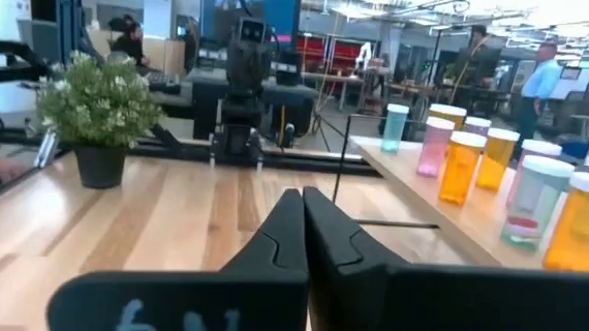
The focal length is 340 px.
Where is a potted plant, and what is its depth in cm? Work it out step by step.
Pixel: (98, 108)
Edge pixels: (63, 140), (147, 86)
Size in the image = sqrt((147 - 63)**2 + (140 - 86)**2) = 100 px
Actual size ~ 15.4 cm
Distance = focal length * actual size / size in the image = 340 * 15.4 / 100 = 52.4 cm
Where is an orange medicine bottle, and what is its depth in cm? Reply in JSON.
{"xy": [568, 251], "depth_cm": 20.4}
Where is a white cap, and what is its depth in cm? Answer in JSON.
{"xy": [541, 164], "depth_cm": 22.3}
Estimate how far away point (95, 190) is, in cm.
56.2
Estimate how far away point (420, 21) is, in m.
4.43
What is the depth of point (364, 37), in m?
4.51
